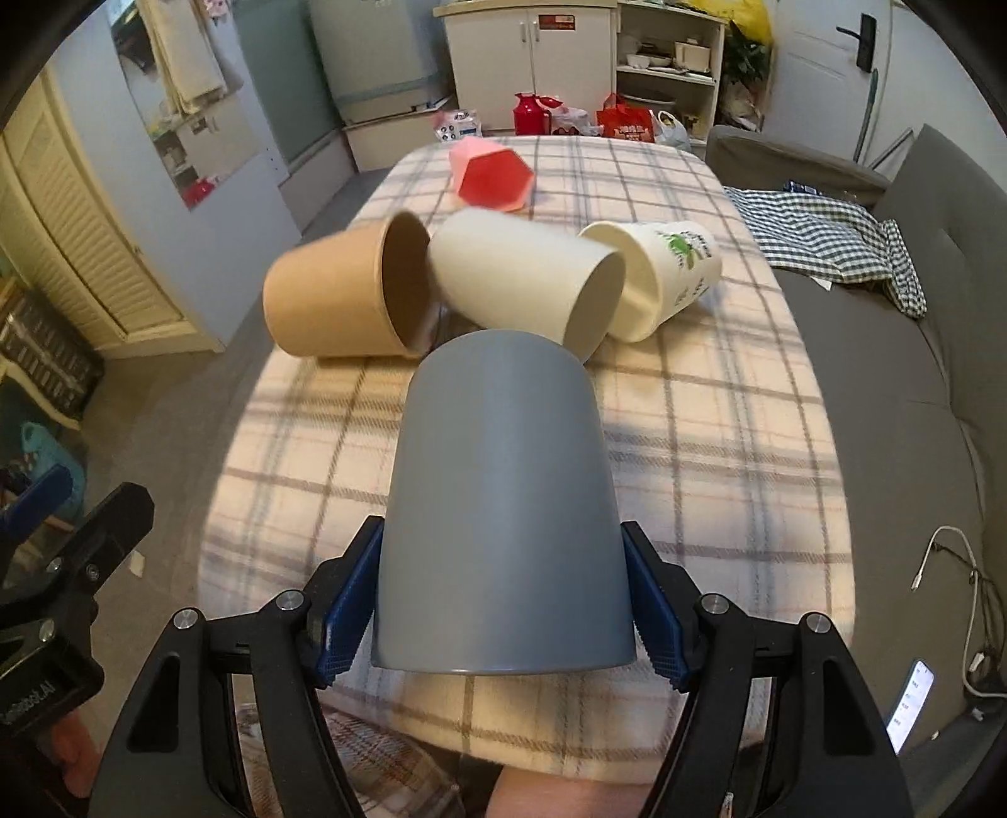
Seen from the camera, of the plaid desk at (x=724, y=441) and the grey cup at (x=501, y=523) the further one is the plaid desk.
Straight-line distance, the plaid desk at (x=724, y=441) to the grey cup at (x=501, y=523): 16.2cm.
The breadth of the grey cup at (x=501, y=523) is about 6.1cm.
